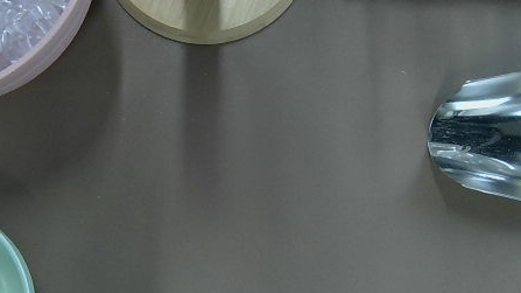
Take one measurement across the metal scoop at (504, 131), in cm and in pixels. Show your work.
Actual span ≈ 8.0 cm
Edge pixels: (504, 75), (504, 197)
Apparent span = 197 - 75 = 122 px
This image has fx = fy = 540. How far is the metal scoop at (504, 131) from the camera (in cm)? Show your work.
Distance = focal length * actual span / apparent span = 540 * 8.0 / 122 = 35.4 cm
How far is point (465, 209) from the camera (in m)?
0.37
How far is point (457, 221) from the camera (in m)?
0.37
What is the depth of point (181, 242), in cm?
36.6
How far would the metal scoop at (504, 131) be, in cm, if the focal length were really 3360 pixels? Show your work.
Distance = focal length * actual span / apparent span = 3360 * 8.0 / 122 = 220.3 cm
